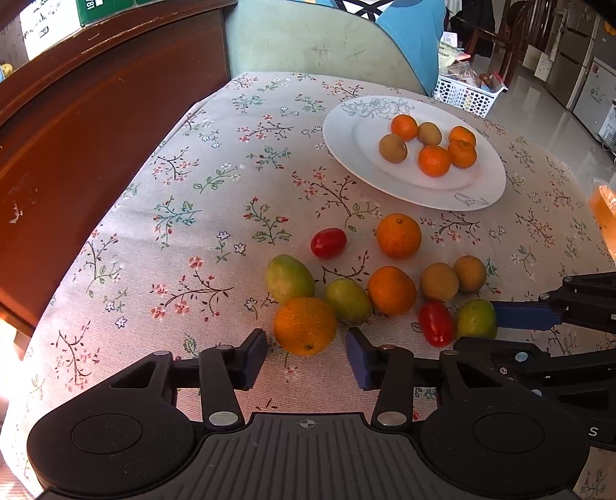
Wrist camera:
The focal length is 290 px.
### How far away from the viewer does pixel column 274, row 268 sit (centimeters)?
17.3

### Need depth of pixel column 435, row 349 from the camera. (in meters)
0.165

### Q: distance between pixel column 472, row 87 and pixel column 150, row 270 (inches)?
52.5

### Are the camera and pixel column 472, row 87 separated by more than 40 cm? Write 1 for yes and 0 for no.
1

